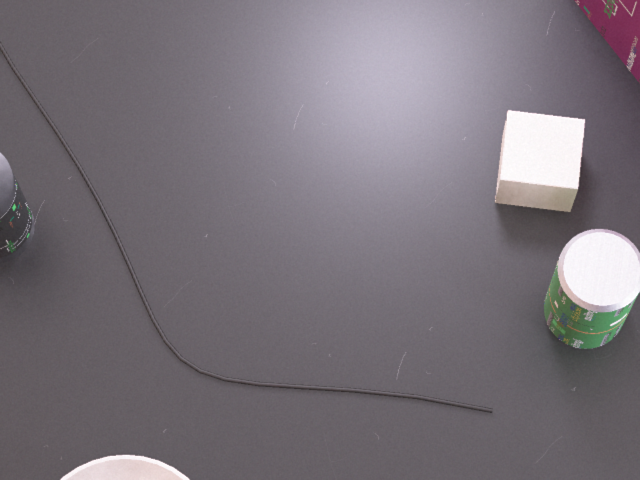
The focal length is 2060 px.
2m: is the box located at (540, 161) farther than that from the camera?
A: No
B: Yes
A
Compute the depth of the surface at (50, 327) in camera coordinates.
A: 1.68m
B: 3.66m
C: 7.99m
A
Give me the range from the camera to the can located at (592, 288).
A: 2.48m
B: 0.98m
C: 3.94m
D: 1.56m
D
Distance of the surface at (531, 175) from the lens?
A: 1.65m
B: 2.74m
C: 0.60m
D: 0.99m
A
How far is the can located at (592, 288) located from the box located at (540, 161)?
A: 0.23m
B: 0.37m
C: 0.14m
D: 0.09m
C
Measure the surface at (59, 126) to the surface at (510, 417), straight line.
A: 0.45m
B: 0.64m
A
